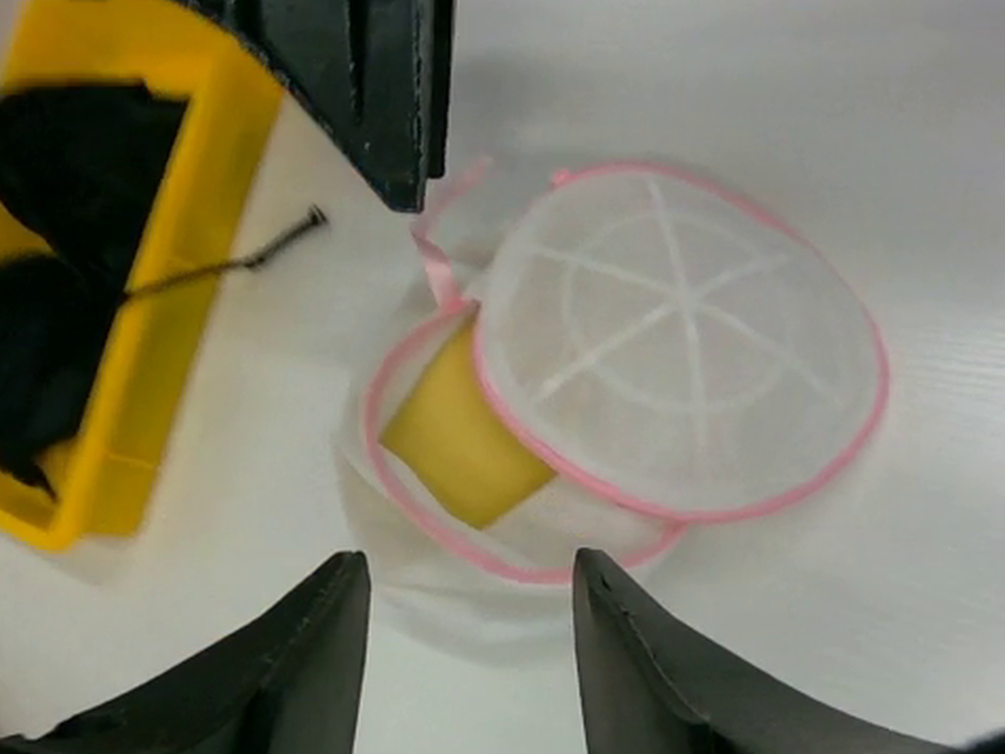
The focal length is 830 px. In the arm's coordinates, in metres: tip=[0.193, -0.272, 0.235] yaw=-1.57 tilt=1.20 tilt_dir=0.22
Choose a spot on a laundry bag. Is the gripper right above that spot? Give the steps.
Laundry bag: at (683, 340)
Spot straight below the gripper: (736, 639)
Gap right in the picture ≈ 0.002 m
Gap up in the picture ≈ 0.108 m
Picture right, in the arm's axes = (cos(yaw), sin(yaw)) = (cos(-1.57), sin(-1.57)) = (0.001, -1.000)
Picture up, in the arm's axes = (-sin(yaw), cos(yaw)) = (1.000, 0.001)
Move = gap right × picture right + gap up × picture up = 0.002 × (0.001, -1.000) + 0.108 × (1.000, 0.001) = (0.108, -0.002) m
Target = tip + move = (0.193, -0.272) + (0.108, -0.002) = (0.301, -0.274) m
Length of the move = √(0.108² + (-0.002)²) = 0.108 m
Lined up (within 0.02 m)? 0.108 ≥ 0.02, so no
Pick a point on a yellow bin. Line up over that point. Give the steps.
Yellow bin: at (152, 382)
Spot straight below the gripper: (736, 639)
Gap right in the picture ≈ -0.322 m
Gap up in the picture ≈ 0.160 m
Picture right, in the arm's axes = (cos(yaw), sin(yaw)) = (cos(-1.57), sin(-1.57)) = (0.001, -1.000)
Picture up, in the arm's axes = (-sin(yaw), cos(yaw)) = (1.000, 0.001)
Move = gap right × picture right + gap up × picture up = -0.322 × (0.001, -1.000) + 0.160 × (1.000, 0.001) = (0.160, 0.322) m
Target = tip + move = (0.193, -0.272) + (0.160, 0.322) = (0.353, 0.050) m
Length of the move = √(0.160² + 0.322²) = 0.360 m
Lined up already (within 0.02 m)? 0.360 ≥ 0.02, so no
